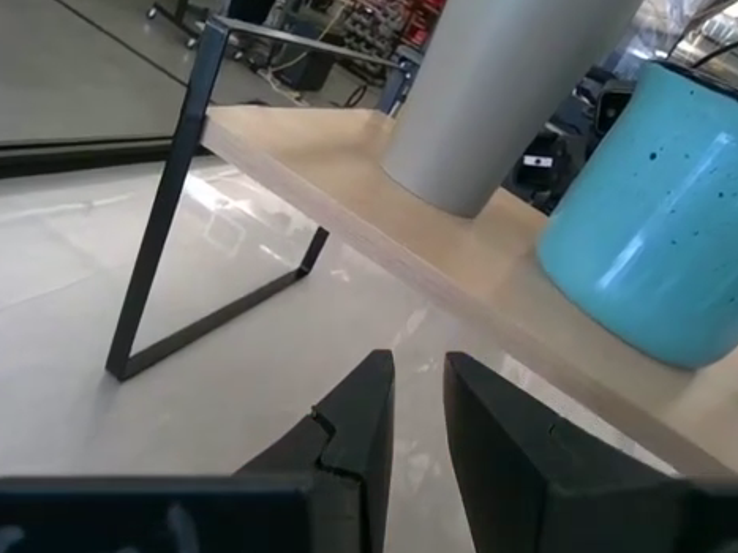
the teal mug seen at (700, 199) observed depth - 190 millimetres
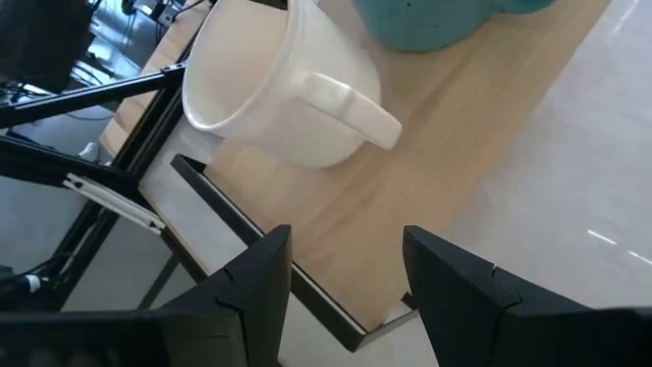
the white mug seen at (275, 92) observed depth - 147 millimetres
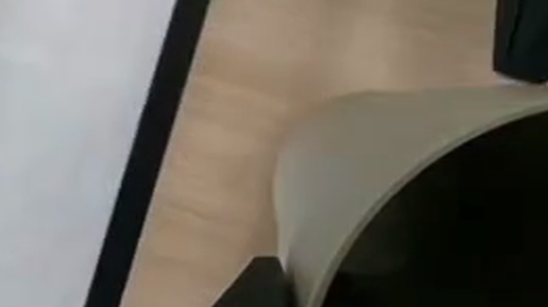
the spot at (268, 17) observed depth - 248 millimetres
